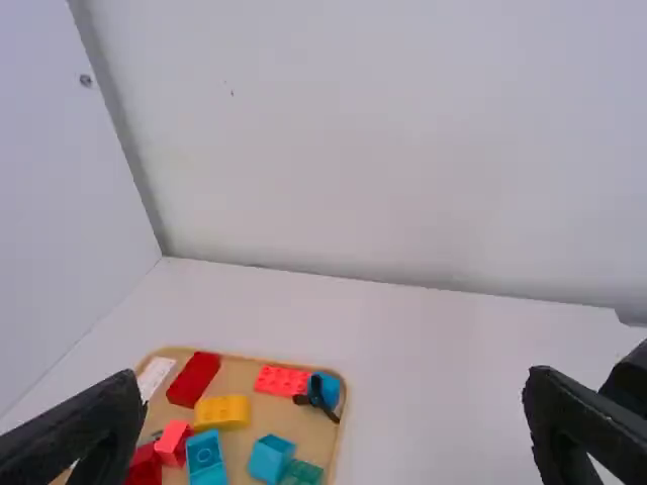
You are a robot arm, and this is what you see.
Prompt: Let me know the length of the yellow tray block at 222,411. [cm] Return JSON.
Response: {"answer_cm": 5.8}

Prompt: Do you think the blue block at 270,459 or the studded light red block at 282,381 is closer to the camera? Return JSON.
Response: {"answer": "blue block"}

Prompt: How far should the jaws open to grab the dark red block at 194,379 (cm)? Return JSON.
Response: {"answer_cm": 3.4}

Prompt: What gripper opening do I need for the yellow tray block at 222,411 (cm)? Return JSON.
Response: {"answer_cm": 3.3}

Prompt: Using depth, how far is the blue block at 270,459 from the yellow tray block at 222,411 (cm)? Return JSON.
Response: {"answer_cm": 8.4}

